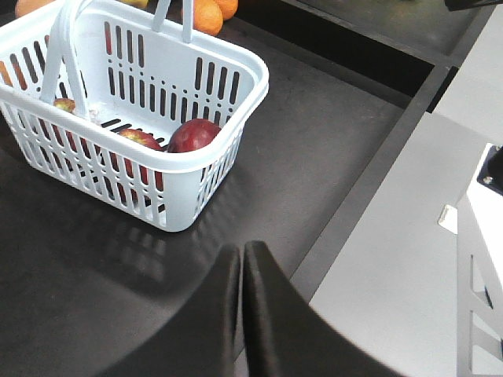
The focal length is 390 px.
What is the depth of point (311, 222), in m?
0.486
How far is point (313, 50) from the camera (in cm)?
75.2
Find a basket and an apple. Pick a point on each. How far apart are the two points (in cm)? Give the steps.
Basket: pixel (135, 68), depth ≈ 50.5 cm
Apple: pixel (196, 133), depth ≈ 44.9 cm
Offset in the image plane ≈ 12.4 cm
Depth offset = 50.5 - 44.9 = 5.6 cm
Distance = sqrt(offset in the image plane^2 + depth offset^2) = sqrt(12.4^2 + 5.6^2) = 13.6 cm
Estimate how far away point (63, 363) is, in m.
0.348
